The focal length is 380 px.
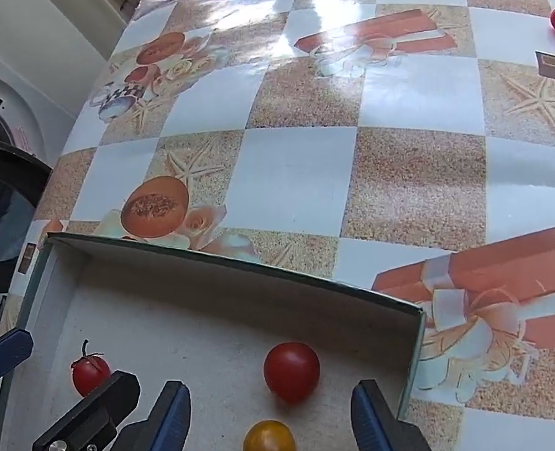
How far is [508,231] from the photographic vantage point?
5.79 inches

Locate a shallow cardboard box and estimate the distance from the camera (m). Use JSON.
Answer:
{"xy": [215, 267], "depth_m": 0.159}

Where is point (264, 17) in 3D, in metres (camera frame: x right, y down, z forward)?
(-0.009, -0.168, 0.274)

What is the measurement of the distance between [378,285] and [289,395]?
0.197 feet

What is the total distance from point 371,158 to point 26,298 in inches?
8.21

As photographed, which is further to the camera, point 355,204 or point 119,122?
point 119,122

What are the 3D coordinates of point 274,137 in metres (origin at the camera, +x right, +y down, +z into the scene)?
(-0.002, -0.050, 0.213)

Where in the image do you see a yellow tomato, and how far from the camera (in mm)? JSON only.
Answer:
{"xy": [270, 446], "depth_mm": 124}

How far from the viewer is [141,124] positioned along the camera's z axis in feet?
0.870

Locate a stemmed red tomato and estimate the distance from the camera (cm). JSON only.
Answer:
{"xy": [89, 372], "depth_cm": 16.9}

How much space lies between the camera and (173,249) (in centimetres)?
16.1

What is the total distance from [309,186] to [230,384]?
0.103m

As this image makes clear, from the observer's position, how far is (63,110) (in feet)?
2.883

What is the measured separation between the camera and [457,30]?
0.206 meters

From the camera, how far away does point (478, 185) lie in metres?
0.162

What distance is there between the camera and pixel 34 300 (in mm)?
193

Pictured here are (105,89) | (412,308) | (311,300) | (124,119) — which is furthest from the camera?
(105,89)

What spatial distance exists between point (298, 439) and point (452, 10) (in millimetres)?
275

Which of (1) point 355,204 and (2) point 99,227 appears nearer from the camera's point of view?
(1) point 355,204

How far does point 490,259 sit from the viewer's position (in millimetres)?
145
